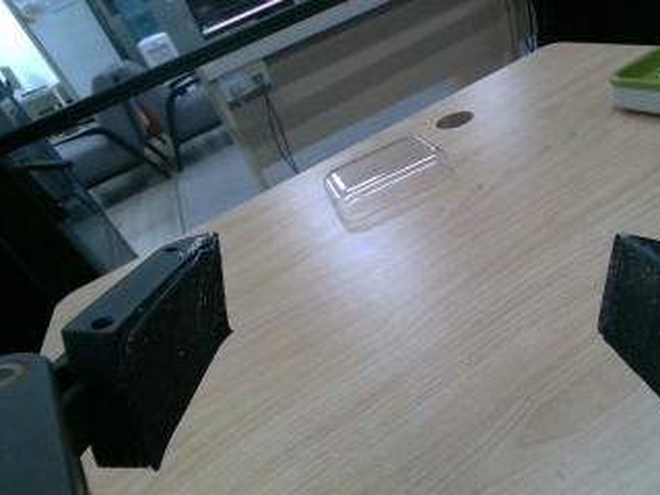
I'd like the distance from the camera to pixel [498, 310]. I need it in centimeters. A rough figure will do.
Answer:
31 centimeters.
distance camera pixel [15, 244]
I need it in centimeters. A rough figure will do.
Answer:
114 centimeters.
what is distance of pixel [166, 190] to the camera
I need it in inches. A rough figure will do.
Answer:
112 inches.
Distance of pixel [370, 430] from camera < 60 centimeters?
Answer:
Yep.
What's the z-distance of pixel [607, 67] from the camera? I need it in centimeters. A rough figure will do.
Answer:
55 centimeters.
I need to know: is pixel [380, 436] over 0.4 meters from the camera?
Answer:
Nope.
